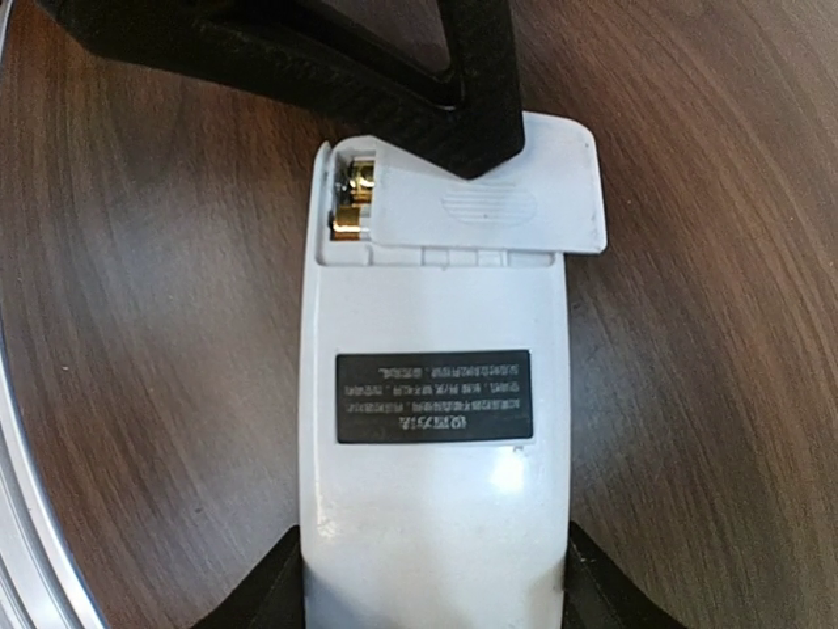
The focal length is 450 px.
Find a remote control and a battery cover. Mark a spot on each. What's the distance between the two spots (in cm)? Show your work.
Remote control: at (432, 393), depth ≈ 8.1 cm
Battery cover: at (485, 197), depth ≈ 8.7 cm
Difference in the image plane ≈ 4.0 cm
Depth difference = 8.7 - 8.1 = 0.6 cm
Straight-line distance = √(difference in the image plane² + depth difference²) = √(4.0² + 0.6²) = 4.0 cm
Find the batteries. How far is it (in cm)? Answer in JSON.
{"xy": [351, 197], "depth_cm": 9.2}
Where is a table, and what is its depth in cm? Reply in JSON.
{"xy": [144, 328], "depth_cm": 10.2}
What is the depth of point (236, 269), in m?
0.104
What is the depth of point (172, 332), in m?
0.102
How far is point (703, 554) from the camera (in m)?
0.094
